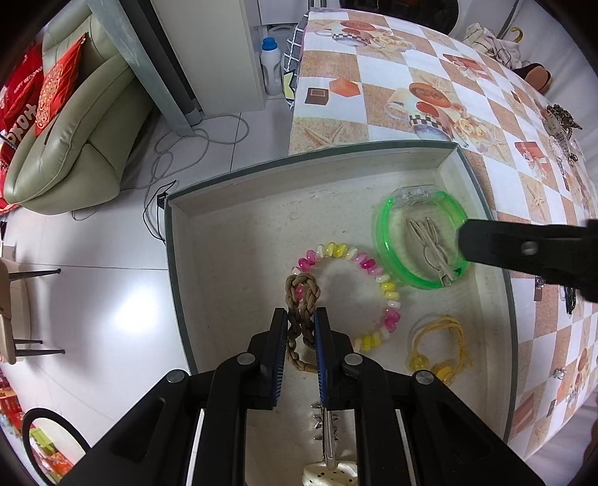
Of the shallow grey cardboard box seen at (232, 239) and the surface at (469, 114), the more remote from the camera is the surface at (469, 114).
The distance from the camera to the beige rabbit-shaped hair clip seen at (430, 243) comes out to 15 centimetres.
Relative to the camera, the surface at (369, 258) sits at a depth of 15 centimetres.
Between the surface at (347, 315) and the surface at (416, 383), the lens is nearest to the surface at (416, 383).
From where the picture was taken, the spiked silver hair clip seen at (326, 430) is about 12 centimetres away.
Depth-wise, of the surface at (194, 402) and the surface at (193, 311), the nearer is the surface at (194, 402).
